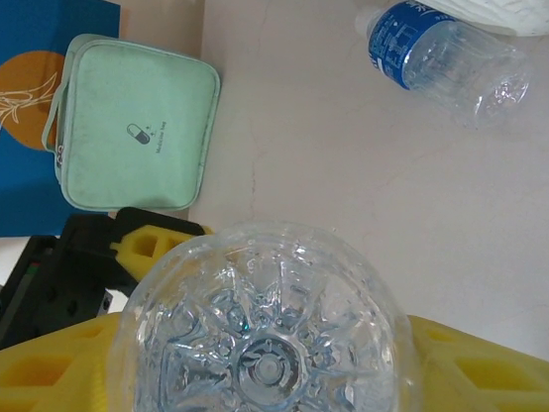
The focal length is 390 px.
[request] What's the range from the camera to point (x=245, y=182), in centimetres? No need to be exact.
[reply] It's roughly 59 cm from the lens.
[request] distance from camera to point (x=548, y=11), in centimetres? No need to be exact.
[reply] 24 cm or so.
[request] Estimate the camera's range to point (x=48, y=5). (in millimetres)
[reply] 600 mm from the camera.
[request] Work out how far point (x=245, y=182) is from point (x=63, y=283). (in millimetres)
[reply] Around 430 mm.
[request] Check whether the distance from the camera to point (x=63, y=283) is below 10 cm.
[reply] no
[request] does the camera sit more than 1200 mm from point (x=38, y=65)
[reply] no
